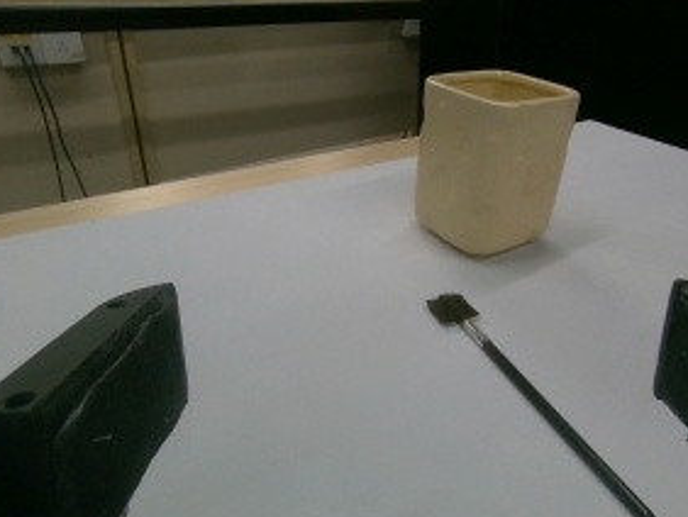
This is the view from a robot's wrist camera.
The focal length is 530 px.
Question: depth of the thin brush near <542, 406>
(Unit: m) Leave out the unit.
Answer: 0.250

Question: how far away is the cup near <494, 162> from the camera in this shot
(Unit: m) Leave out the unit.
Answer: 0.326

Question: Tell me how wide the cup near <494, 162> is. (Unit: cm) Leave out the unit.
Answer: 9.9

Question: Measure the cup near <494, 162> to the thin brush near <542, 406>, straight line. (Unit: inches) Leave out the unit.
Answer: 6.0

